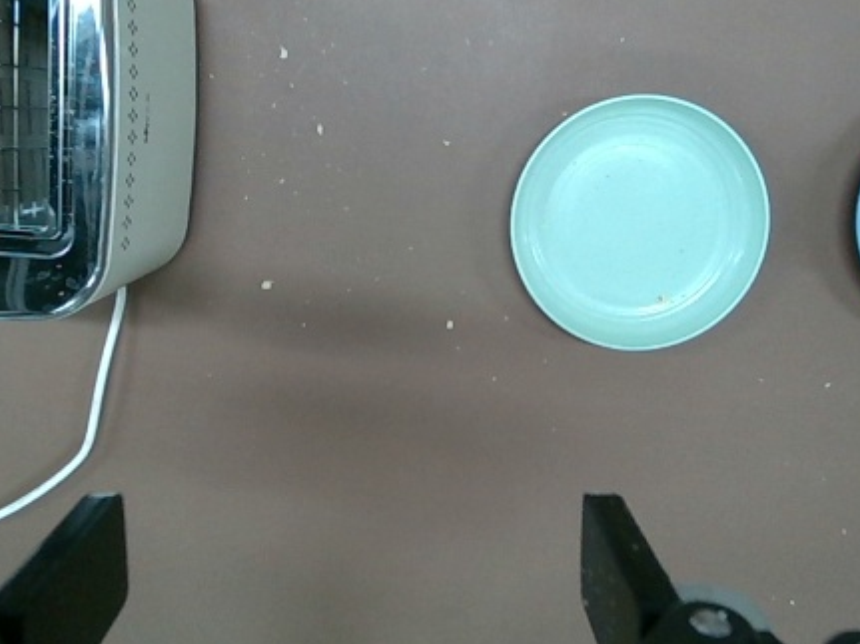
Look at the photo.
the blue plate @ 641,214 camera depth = 61 centimetres
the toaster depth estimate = 46 centimetres
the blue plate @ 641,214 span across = 20 centimetres
